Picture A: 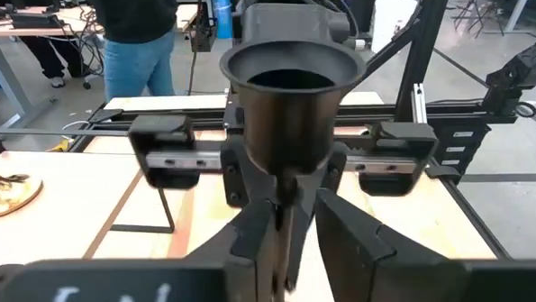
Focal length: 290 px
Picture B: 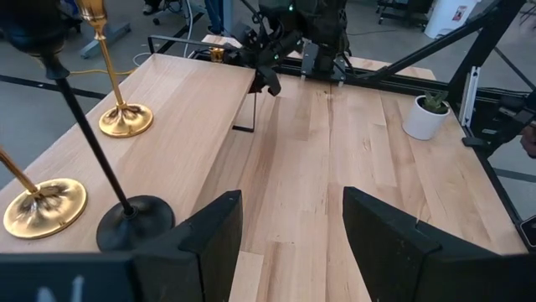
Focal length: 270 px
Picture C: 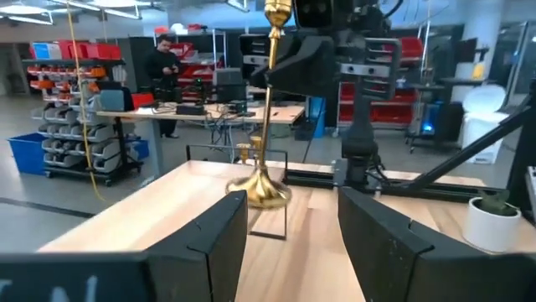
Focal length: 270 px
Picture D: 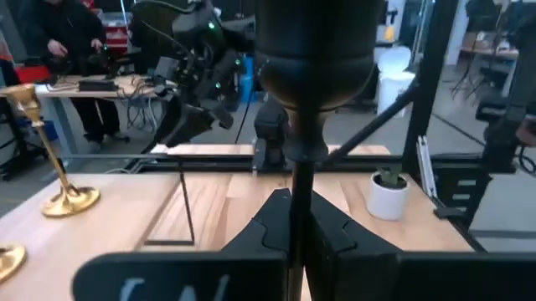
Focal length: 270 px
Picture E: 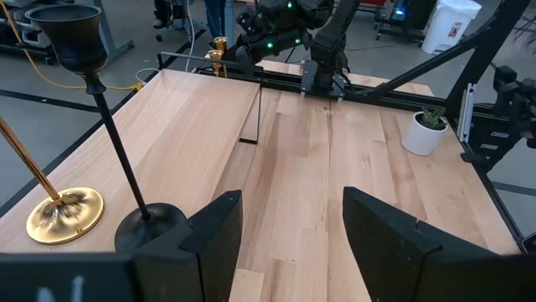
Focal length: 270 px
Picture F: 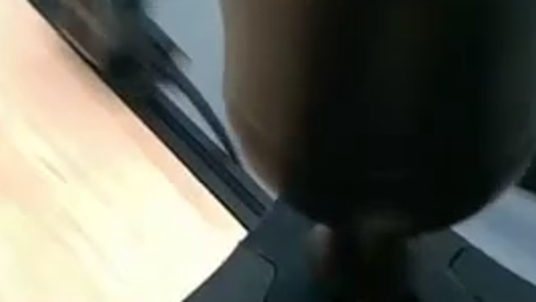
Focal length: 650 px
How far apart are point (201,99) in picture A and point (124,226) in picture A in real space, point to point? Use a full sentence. The distance of point (201,99) in picture A from point (124,226) in picture A is about 43.6 cm.
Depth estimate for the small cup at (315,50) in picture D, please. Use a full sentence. Relative to the camera, the small cup at (315,50) in picture D sits at a depth of 6.5 cm.
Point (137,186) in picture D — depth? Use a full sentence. The distance from the camera to point (137,186) in picture D is 40.6 cm.
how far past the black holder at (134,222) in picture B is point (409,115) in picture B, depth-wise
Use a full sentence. Point (409,115) in picture B sits deeper in the scene than the black holder at (134,222) in picture B, by 37.0 cm.
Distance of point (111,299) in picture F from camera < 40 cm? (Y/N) Y.
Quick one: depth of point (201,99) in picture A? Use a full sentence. The range from the camera to point (201,99) in picture A is 80.9 cm.
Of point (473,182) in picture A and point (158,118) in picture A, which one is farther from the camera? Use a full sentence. As for point (158,118) in picture A and point (473,182) in picture A, the farther away is point (473,182) in picture A.
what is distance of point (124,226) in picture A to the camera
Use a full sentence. Relative to the camera, point (124,226) in picture A sits at a depth of 46.4 cm.
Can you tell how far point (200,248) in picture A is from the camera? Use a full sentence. The distance between the camera and point (200,248) in picture A comes out to 6.3 cm.
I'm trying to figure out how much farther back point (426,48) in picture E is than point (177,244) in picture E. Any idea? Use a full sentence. The depth of point (426,48) in picture E minus the depth of point (177,244) in picture E comes out to 342.0 cm.
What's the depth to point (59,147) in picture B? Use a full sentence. The distance between the camera and point (59,147) in picture B comes out to 32.8 cm.
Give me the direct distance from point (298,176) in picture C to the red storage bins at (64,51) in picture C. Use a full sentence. The straight-line distance between point (298,176) in picture C and the red storage bins at (64,51) in picture C is 271.7 cm.
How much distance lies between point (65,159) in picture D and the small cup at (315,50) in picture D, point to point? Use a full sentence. Point (65,159) in picture D and the small cup at (315,50) in picture D are 319.3 cm apart.
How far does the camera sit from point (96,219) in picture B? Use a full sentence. The camera sees point (96,219) in picture B at a depth of 26.7 cm.
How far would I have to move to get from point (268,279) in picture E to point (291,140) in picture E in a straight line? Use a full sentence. The real-world distance between point (268,279) in picture E and point (291,140) in picture E is approximately 32.5 cm.
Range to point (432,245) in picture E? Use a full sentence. The distance between the camera and point (432,245) in picture E comes out to 6.2 cm.
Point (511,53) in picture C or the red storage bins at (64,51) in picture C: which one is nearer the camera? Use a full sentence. Checking point (511,53) in picture C against the red storage bins at (64,51) in picture C, the one with less depth is the red storage bins at (64,51) in picture C.
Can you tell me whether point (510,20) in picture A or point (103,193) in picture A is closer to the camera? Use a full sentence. Measured from the camera, the closer of point (510,20) in picture A and point (103,193) in picture A is point (103,193) in picture A.
